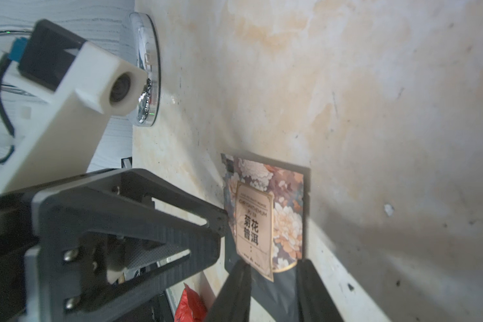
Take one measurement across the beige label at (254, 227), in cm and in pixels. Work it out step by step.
True span ≈ 5.3 cm
Opposite edges: (254, 188), (254, 267)
Span in the image = 267 − 188 = 79 px
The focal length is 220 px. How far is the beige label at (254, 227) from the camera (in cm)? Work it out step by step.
Depth = focal length × true span / span in the image = 220 × 5.3 / 79 = 14.8 cm
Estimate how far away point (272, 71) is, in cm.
12.4
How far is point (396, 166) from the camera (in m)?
0.079
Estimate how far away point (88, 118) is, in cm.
12.2
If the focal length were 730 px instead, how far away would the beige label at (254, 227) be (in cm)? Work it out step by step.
Depth = focal length × true span / span in the image = 730 × 5.3 / 79 = 49.0 cm
